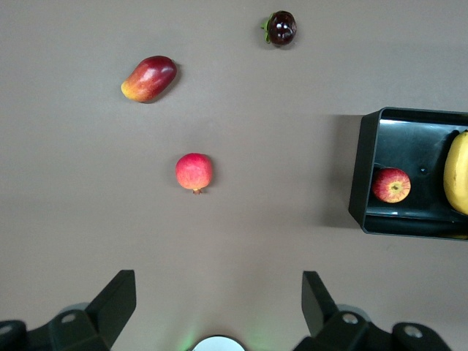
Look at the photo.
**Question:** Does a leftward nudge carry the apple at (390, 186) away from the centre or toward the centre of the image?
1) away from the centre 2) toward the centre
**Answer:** 2) toward the centre

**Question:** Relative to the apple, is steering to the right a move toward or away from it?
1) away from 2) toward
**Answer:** 2) toward

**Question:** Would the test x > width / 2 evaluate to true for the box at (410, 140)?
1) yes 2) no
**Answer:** 1) yes

